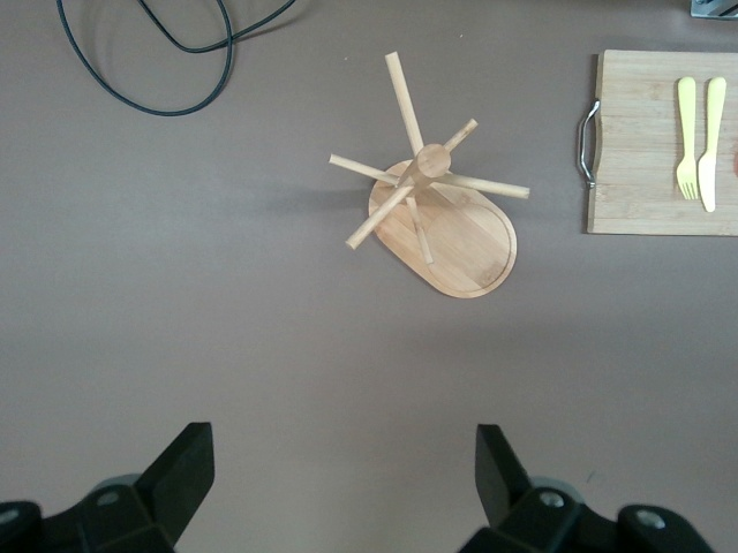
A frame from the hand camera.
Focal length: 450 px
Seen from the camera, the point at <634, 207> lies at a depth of 600 millimeters.
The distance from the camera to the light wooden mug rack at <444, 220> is 600 millimeters.
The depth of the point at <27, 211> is 592 millimeters.
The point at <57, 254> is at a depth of 599 millimeters.
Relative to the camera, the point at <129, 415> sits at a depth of 626 millimeters.
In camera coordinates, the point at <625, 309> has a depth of 631 millimeters.
